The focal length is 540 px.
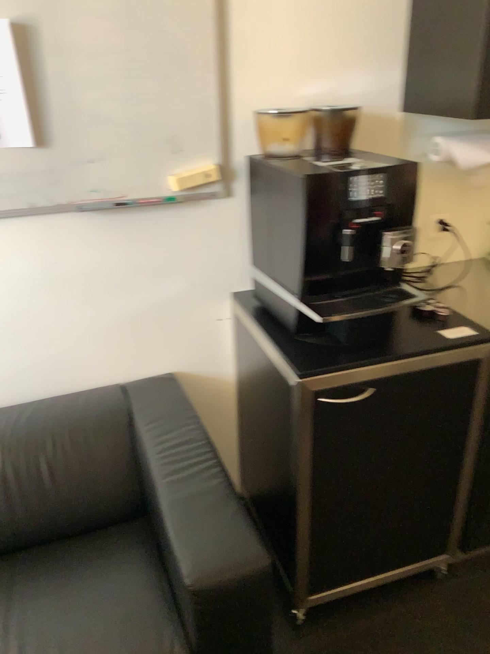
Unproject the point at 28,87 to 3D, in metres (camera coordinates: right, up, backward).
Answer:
(-0.55, 0.59, -1.38)

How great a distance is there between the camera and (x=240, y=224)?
1741mm

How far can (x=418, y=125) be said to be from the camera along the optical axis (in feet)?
5.93

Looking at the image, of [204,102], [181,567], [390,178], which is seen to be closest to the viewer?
[181,567]

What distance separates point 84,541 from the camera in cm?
155

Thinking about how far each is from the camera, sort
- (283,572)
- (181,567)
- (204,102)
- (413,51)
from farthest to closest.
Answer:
(283,572) → (413,51) → (204,102) → (181,567)

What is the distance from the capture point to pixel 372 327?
1495 millimetres

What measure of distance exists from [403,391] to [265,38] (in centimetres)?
106

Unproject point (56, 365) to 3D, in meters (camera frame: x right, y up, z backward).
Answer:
(-0.60, -0.15, -1.73)

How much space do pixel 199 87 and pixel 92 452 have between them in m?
1.09

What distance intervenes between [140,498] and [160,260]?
0.72m

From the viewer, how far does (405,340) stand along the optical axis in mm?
1484

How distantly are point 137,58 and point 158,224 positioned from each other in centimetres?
46

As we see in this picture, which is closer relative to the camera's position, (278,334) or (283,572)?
(278,334)

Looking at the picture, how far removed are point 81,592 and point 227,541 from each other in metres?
0.45

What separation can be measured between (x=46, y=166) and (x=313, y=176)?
0.74m

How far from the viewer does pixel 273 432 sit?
6.85ft

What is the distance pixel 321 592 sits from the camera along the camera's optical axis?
1687 millimetres

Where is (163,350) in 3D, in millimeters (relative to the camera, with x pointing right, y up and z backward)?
(-273, -102, -1835)

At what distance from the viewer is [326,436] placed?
144cm

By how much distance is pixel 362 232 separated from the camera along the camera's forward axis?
53.9 inches

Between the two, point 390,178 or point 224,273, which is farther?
point 224,273

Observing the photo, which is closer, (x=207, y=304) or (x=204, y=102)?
(x=204, y=102)
